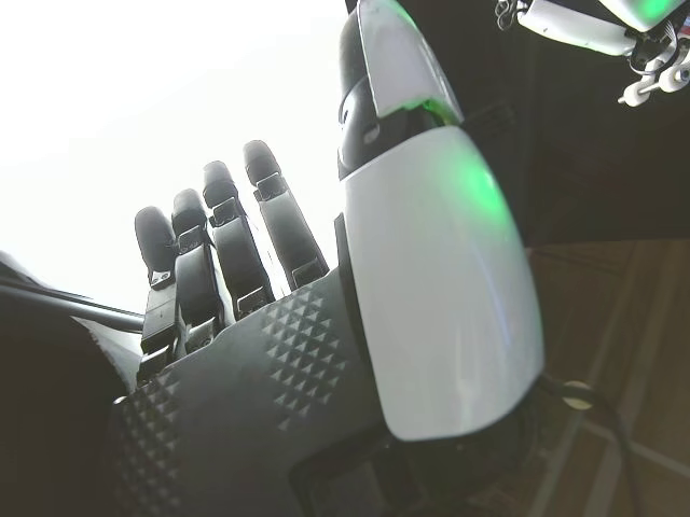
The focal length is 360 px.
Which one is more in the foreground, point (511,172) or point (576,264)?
point (511,172)

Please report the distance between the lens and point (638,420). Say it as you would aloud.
two hundred three centimetres

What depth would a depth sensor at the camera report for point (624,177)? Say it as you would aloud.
eighty-eight centimetres

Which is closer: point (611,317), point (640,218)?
point (640,218)

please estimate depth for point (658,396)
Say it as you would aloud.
two hundred ten centimetres

